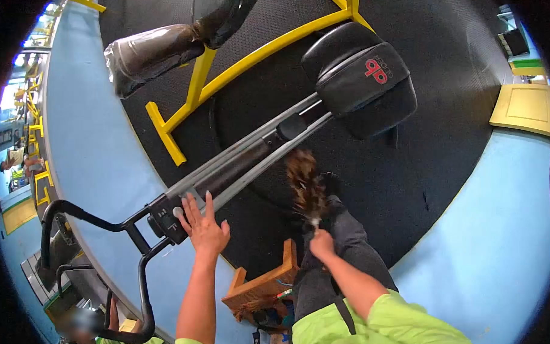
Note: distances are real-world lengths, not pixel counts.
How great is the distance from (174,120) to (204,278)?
0.863 metres

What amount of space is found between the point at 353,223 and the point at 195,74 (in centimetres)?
90.8

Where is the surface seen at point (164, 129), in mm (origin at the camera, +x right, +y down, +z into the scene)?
(-615, -240, 892)

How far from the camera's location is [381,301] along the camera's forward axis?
24.1 cm

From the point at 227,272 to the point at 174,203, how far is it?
78.4cm

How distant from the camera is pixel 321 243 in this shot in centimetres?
51.5

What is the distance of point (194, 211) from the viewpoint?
1.364ft

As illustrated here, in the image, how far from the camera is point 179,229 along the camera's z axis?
1.383ft

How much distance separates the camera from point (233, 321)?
779 millimetres

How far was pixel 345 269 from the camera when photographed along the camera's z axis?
393 millimetres

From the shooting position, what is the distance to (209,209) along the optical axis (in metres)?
0.429

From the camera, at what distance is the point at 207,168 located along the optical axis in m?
0.566

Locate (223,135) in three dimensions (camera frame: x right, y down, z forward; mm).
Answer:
(-590, -417, 2062)

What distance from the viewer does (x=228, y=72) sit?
79.1cm

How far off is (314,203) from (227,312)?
2.584 ft

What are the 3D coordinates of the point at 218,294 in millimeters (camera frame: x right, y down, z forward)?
(-319, 672, 836)
